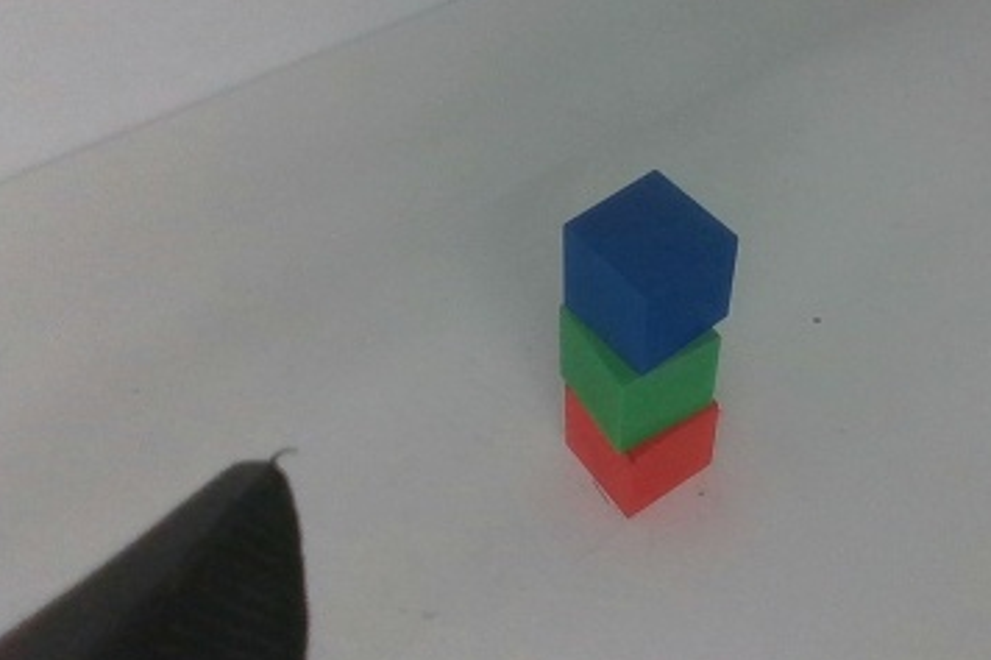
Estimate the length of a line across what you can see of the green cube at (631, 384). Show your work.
True size ~ 6.6 cm
Edge pixels: (564, 373), (712, 399)
Apparent size = sqrt((712 - 564)**2 + (399 - 373)**2) = 150 px
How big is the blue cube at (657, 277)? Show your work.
True size ~ 6.9 cm
Edge pixels: (589, 209), (709, 329)
Apparent size = sqrt((709 - 589)**2 + (329 - 209)**2) = 170 px
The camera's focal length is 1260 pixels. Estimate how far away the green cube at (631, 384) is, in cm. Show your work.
Distance = focal length * true size / apparent size = 1260 * 6.6 / 150 = 55.4 cm
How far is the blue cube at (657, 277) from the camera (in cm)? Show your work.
Distance = focal length * true size / apparent size = 1260 * 6.9 / 170 = 51.1 cm
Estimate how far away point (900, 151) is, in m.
0.75
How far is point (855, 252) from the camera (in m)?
0.70
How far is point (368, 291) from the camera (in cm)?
67.4
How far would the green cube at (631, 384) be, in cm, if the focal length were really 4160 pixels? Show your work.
Distance = focal length * true size / apparent size = 4160 * 6.6 / 150 = 183.0 cm
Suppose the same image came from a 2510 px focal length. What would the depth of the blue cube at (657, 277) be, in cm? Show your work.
Distance = focal length * true size / apparent size = 2510 * 6.9 / 170 = 101.9 cm
